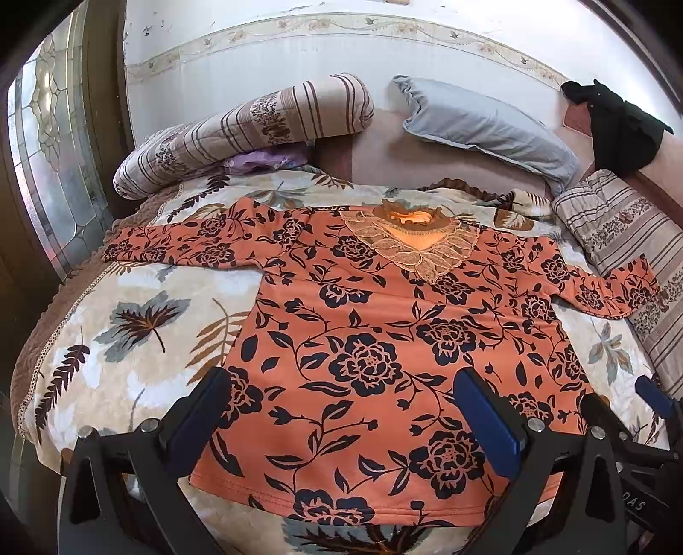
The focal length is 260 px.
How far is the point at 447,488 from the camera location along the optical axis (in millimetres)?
166

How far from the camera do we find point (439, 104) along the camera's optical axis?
0.469m

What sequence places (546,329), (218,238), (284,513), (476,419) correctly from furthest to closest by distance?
(218,238) > (546,329) > (284,513) > (476,419)

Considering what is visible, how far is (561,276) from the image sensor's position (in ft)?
1.210

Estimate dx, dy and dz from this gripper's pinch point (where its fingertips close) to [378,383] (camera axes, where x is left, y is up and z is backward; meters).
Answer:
(-0.039, -0.056, -0.123)

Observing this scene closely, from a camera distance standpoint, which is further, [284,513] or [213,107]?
[213,107]

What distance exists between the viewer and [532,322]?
0.982 ft

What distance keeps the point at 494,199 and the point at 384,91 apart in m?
0.539

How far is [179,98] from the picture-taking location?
0.689 metres

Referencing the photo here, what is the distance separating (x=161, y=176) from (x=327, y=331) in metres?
0.637

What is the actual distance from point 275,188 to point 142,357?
0.478 metres

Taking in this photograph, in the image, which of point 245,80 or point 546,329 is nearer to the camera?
point 546,329

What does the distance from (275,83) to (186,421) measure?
1031 mm

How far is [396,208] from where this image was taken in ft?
1.713

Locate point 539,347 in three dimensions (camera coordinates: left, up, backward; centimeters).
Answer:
(-27.3, -7.4, -27.7)

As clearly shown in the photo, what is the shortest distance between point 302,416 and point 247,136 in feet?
1.862

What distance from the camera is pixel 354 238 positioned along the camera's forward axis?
1.479ft

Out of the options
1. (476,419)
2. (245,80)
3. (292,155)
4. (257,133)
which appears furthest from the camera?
(245,80)

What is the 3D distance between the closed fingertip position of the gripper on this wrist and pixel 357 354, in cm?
14.6

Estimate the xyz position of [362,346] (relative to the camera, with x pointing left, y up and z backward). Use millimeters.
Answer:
(-24, -57, -277)

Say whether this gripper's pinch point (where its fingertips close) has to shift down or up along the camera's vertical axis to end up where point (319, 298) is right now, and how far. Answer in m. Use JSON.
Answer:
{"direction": "up", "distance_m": 0.029}

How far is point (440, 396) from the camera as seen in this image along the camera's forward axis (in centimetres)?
24.1

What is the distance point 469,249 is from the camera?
44.5 cm

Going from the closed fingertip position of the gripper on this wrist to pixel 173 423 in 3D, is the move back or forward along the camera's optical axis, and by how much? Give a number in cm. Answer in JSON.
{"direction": "back", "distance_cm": 6.5}

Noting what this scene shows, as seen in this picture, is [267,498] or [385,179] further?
[385,179]

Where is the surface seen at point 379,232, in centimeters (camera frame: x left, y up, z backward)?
(-7.1, 11.1, -46.2)

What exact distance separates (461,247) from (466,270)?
63mm
